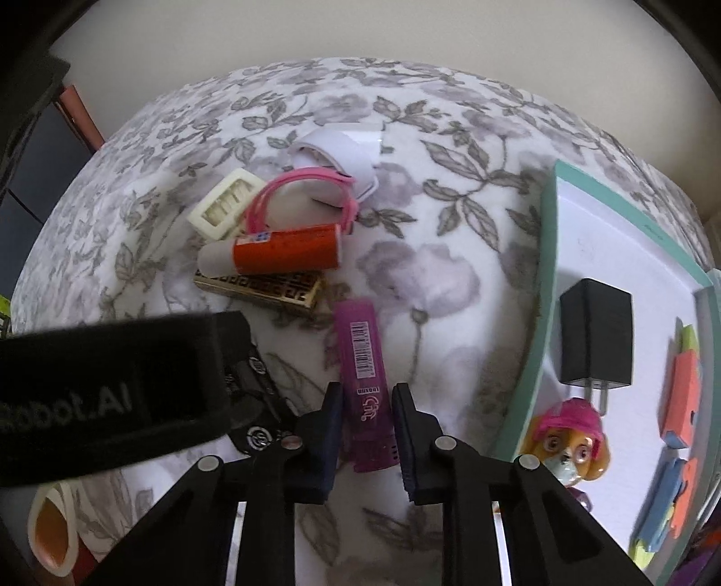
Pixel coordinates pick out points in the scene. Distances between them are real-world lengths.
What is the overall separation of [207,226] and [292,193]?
0.065 metres

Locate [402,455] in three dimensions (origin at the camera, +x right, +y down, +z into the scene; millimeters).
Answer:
(12, 44, 80)

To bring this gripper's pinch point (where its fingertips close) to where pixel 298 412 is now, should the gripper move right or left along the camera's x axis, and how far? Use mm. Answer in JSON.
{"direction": "left", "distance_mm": 34}

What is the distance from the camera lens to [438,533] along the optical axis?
0.328 feet

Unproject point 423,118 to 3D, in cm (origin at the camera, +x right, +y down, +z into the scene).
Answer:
(5.3, -18.2, 20.3)

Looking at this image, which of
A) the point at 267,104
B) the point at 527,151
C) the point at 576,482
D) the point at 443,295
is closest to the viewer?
the point at 576,482

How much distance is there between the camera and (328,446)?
0.257 ft

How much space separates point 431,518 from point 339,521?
0.144 feet

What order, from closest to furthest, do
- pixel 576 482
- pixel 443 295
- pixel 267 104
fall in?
pixel 576 482 → pixel 443 295 → pixel 267 104

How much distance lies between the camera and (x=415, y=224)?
0.523 feet

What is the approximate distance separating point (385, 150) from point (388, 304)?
13.1cm

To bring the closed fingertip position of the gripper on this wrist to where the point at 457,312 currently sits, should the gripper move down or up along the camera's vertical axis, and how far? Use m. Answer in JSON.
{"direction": "up", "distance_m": 0.039}

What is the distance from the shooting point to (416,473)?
0.226 feet

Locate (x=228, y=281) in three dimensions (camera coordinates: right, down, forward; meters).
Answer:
(-0.075, -0.020, 0.138)

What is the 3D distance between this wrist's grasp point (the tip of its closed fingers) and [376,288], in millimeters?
55

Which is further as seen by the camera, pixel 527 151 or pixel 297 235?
pixel 527 151

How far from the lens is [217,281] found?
13.9cm

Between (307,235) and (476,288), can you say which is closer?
(307,235)

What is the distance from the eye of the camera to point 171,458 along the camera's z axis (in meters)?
0.118

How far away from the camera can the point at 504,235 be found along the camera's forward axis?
0.153m

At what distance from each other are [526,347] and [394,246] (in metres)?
0.093

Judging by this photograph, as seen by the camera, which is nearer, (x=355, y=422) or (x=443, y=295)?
(x=355, y=422)

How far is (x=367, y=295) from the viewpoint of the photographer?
5.71 inches

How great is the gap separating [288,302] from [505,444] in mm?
120

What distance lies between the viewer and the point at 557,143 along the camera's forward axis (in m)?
0.190

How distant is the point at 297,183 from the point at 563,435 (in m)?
0.216

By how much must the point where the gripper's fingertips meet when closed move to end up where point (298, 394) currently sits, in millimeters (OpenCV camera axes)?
(-34, 1, 0)
